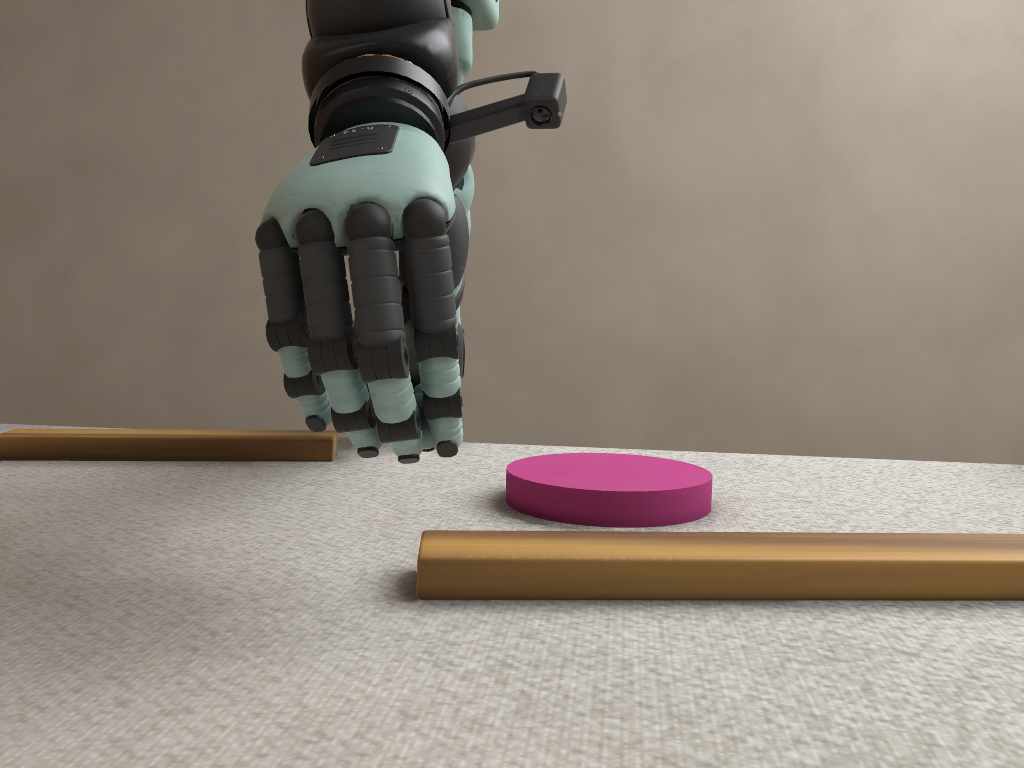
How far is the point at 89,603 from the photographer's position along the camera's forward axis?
0.352m

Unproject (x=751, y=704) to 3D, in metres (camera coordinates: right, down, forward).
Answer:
(0.073, 0.097, 0.274)

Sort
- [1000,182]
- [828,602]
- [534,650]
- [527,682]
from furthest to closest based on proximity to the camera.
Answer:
1. [1000,182]
2. [828,602]
3. [534,650]
4. [527,682]

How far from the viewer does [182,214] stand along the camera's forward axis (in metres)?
2.550

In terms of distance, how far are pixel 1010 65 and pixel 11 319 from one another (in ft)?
9.197

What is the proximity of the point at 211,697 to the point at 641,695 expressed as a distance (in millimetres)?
131

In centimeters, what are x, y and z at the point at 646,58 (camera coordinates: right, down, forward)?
(35.1, -84.9, 235.3)

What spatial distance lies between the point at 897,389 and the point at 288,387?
2273 mm

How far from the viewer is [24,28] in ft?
8.403

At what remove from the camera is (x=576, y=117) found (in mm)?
2389

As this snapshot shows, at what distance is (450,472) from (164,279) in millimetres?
2189

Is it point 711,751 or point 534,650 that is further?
point 534,650

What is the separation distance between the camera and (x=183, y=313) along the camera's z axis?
2.576 m

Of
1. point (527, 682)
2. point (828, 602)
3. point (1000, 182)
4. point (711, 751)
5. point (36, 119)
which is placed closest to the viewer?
point (711, 751)

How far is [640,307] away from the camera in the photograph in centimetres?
241.1

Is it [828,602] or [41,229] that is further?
[41,229]

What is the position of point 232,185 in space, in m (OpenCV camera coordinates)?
(-0.782, -0.556, 2.524)

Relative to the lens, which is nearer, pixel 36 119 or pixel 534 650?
pixel 534 650

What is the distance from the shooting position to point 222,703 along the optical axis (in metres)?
0.268

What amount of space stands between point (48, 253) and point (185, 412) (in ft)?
2.002

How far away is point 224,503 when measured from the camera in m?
0.525

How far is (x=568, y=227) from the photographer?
2.417m

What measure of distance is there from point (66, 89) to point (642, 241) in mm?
1684
